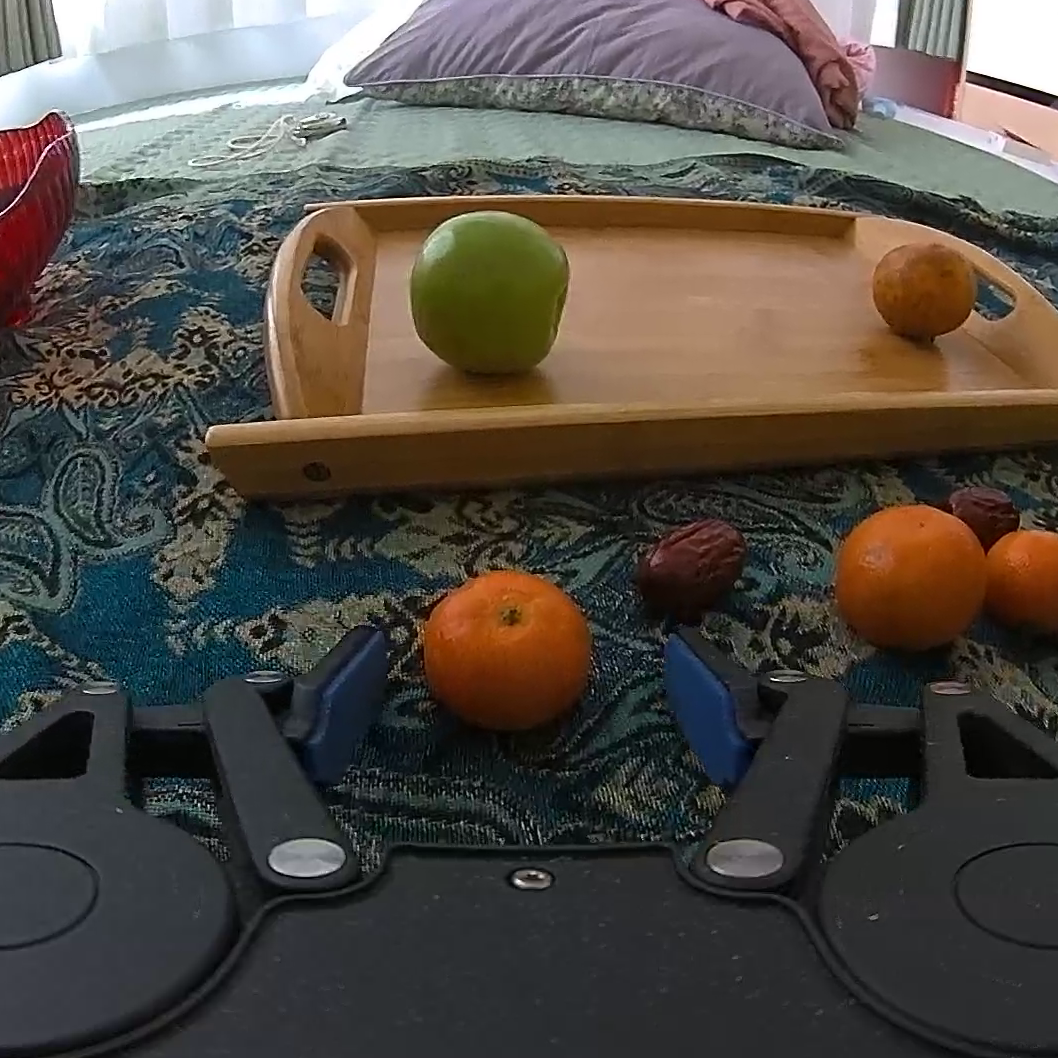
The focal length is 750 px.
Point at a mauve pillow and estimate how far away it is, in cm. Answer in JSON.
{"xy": [604, 40], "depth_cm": 87.3}
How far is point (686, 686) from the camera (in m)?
0.122
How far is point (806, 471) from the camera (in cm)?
23.9
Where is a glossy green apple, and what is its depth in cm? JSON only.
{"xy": [490, 292], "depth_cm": 23.9}
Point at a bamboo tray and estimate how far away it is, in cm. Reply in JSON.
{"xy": [685, 441], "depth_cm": 22.1}
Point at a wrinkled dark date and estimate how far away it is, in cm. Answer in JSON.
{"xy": [691, 566], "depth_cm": 17.4}
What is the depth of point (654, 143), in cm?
76.0
